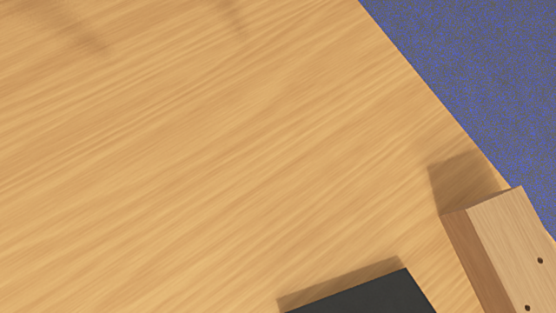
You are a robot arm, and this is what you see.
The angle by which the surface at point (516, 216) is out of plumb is 90 deg.
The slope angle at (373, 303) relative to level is 30 deg.
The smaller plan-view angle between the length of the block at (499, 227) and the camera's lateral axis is 68 deg.
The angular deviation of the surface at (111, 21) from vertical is 90 deg.
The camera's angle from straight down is 20 deg.
